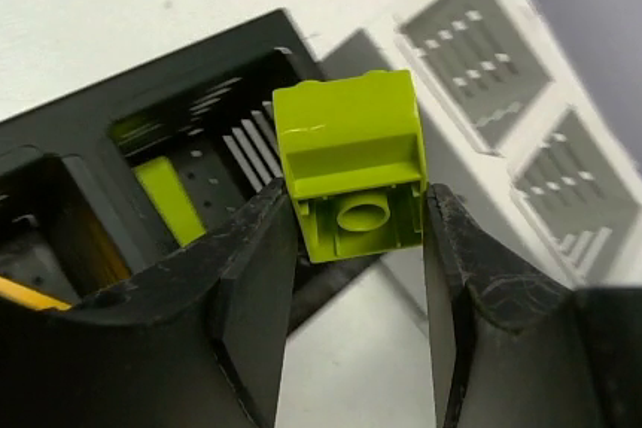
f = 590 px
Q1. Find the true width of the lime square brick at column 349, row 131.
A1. 1.3 in

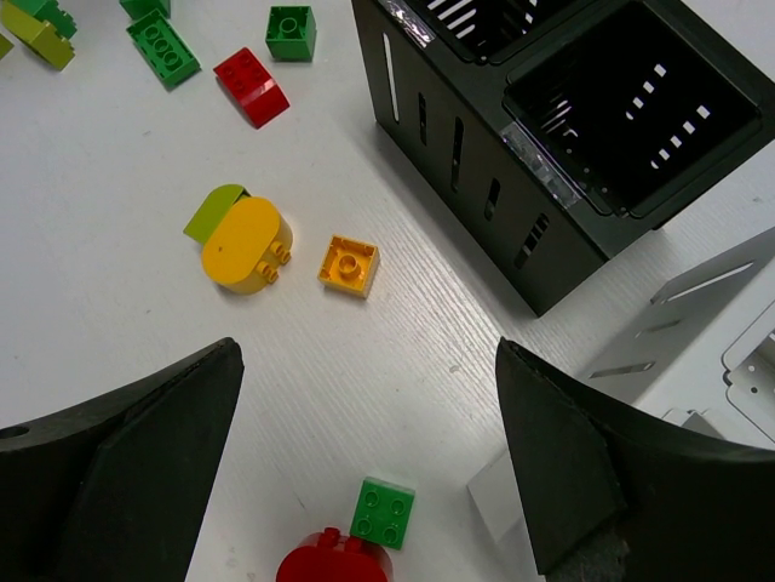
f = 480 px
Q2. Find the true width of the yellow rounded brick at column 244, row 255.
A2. 1.9 in

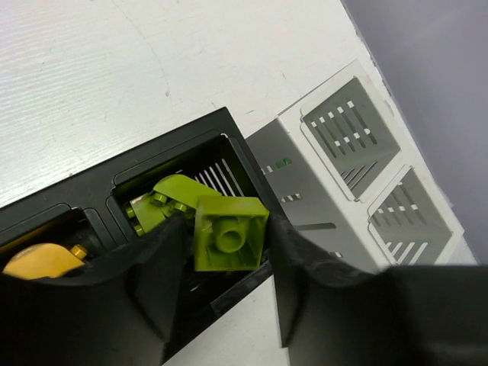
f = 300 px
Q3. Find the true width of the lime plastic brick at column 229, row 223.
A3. 1.3 in

